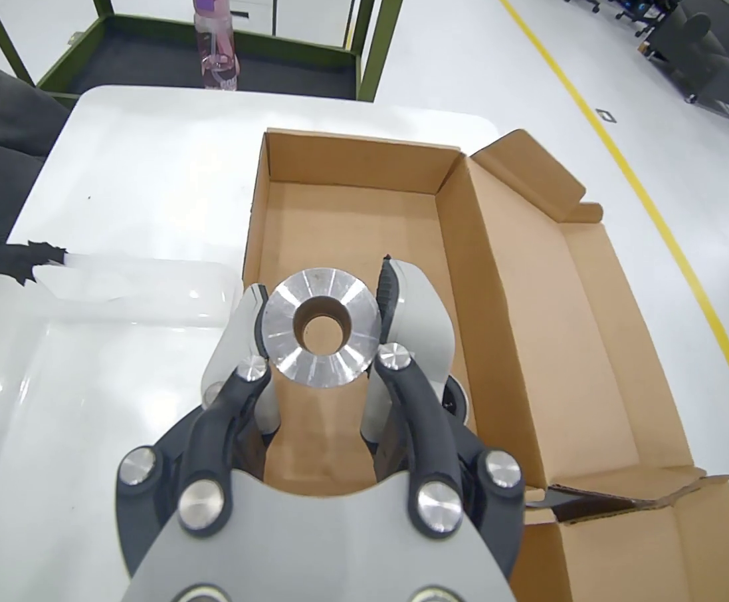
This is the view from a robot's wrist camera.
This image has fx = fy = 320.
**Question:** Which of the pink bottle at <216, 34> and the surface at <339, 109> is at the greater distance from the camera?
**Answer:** Looks like the pink bottle at <216, 34>.

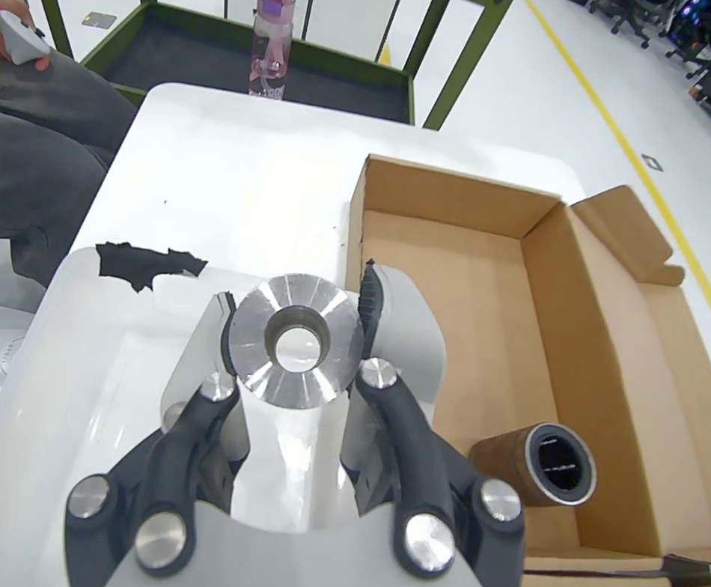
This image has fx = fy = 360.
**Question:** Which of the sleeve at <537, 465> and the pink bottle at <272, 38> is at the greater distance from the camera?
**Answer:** Looks like the pink bottle.

